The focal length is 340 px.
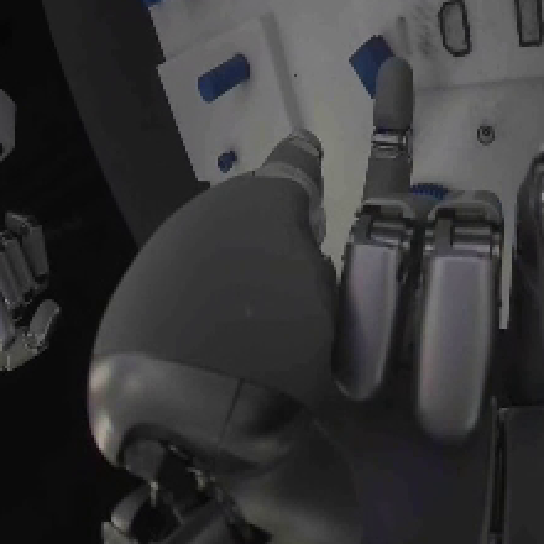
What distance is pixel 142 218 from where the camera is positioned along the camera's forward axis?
1.679 ft

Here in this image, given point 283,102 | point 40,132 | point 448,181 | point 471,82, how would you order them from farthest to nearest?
1. point 40,132
2. point 283,102
3. point 448,181
4. point 471,82

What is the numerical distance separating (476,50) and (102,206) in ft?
3.50

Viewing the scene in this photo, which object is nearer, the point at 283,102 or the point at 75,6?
the point at 283,102

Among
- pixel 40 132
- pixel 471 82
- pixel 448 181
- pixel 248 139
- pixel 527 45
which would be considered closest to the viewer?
pixel 527 45

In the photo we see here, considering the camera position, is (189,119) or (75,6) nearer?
(189,119)

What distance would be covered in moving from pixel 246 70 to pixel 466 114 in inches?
5.56

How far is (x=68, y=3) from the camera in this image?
1.179 ft

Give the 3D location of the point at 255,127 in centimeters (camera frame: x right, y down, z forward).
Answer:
(-1.3, -8.3, 23.6)

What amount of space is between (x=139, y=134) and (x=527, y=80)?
0.40m

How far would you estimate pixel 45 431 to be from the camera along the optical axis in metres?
0.95

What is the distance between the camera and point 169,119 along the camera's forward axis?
0.33 meters

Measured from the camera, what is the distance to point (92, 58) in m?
0.38

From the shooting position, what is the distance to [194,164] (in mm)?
309

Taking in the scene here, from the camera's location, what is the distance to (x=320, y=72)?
0.19m

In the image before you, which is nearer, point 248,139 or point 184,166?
point 248,139

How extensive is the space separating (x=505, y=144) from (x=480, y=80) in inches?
1.32

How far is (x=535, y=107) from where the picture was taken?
12.3 cm

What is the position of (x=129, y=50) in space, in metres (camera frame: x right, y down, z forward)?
(-0.160, -0.180, 0.316)

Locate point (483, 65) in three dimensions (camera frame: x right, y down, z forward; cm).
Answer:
(9.9, -7.3, 12.4)

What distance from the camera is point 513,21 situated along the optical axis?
0.10 metres

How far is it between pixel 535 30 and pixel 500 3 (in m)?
0.02

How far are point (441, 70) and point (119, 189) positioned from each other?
1.629ft
